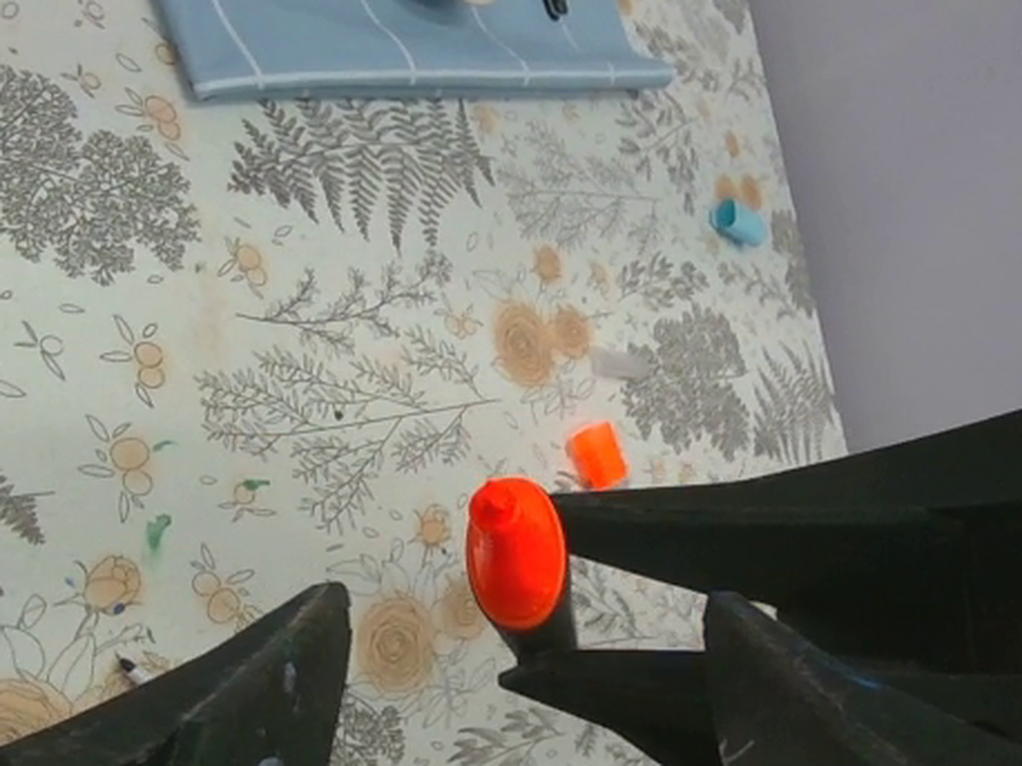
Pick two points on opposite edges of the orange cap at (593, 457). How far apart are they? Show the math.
Real size ≈ 3.0 cm
Opposite edges: (572, 464), (623, 449)
Size in the image = √((623 - 572)² + (464 - 449)²) = 53 px
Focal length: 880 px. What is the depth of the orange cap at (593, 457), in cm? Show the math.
Depth = focal length · real size / size in the image = 880 · 3.0 / 53 = 49.8 cm
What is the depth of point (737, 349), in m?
0.608
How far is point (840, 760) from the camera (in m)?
0.084
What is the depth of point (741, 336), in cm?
61.7
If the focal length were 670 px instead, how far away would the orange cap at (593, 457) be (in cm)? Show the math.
Depth = focal length · real size / size in the image = 670 · 3.0 / 53 = 37.9 cm
